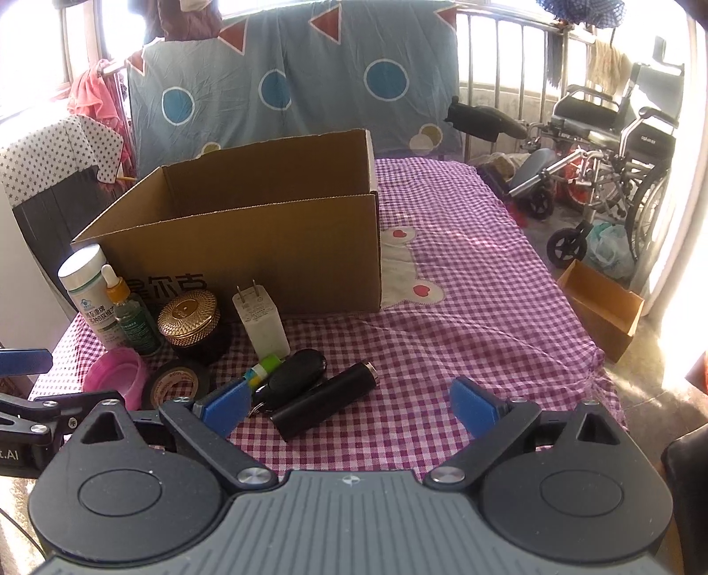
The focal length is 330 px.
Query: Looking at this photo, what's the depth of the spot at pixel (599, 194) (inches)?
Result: 32.5
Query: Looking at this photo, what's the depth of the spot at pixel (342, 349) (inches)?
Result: 9.9
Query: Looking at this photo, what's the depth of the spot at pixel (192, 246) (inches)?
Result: 9.3
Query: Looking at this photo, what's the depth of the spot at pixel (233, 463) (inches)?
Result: 2.4
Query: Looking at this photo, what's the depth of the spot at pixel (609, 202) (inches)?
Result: 33.1
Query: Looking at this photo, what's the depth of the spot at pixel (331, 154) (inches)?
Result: 14.7
